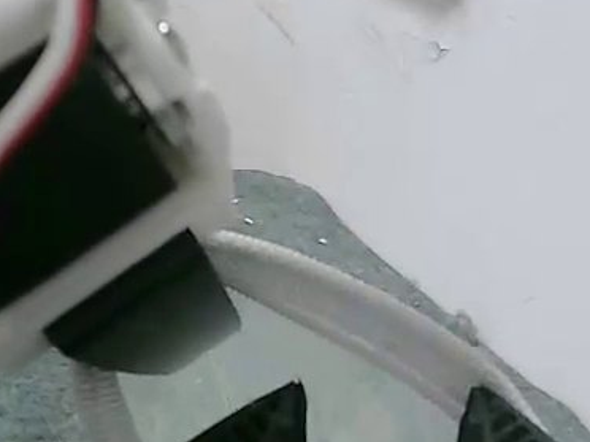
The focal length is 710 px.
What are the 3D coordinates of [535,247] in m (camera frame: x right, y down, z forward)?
(0.173, 0.019, 0.503)

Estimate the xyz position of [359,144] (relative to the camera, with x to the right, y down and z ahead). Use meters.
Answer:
(0.059, -0.069, 0.652)

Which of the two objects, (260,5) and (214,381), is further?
(260,5)

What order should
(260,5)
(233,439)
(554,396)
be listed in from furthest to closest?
1. (260,5)
2. (554,396)
3. (233,439)

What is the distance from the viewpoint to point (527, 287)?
0.506 meters

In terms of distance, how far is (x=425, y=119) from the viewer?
0.592m

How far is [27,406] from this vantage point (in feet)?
1.023

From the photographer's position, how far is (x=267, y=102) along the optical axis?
30.27 inches

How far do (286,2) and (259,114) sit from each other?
4.63 inches

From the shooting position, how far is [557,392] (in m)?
0.480

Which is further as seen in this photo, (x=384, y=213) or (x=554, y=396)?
(x=384, y=213)

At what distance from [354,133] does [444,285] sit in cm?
17.6

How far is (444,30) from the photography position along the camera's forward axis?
57.9 centimetres

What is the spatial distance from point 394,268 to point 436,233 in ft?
0.167

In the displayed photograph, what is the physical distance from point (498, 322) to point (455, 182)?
0.116 m

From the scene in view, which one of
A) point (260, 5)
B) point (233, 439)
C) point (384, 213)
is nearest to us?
point (233, 439)

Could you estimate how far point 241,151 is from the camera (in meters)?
0.801

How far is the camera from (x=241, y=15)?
80.9 centimetres

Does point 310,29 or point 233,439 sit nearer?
point 233,439

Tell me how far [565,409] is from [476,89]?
0.249m

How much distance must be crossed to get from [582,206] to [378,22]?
10.31 inches

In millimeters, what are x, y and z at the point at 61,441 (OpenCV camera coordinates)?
(-96, 91, 300)

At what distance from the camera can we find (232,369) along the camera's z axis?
1.179 feet
